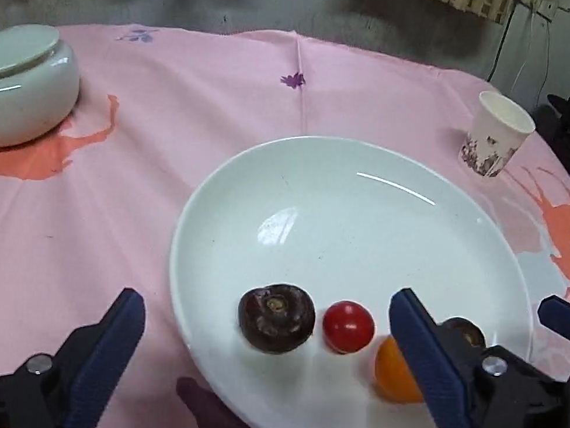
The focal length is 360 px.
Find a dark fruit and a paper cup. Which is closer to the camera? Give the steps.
Dark fruit: at (277, 315), depth: about 18.3 cm
Paper cup: at (500, 128), depth: about 29.5 cm
Comparison: 18.3 < 29.5
Closer to the camera: dark fruit
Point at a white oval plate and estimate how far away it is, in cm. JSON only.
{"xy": [339, 217], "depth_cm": 27.2}
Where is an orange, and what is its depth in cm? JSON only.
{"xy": [397, 384], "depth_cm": 15.7}
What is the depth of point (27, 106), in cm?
25.1
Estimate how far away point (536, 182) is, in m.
0.358
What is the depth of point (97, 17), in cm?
81.0
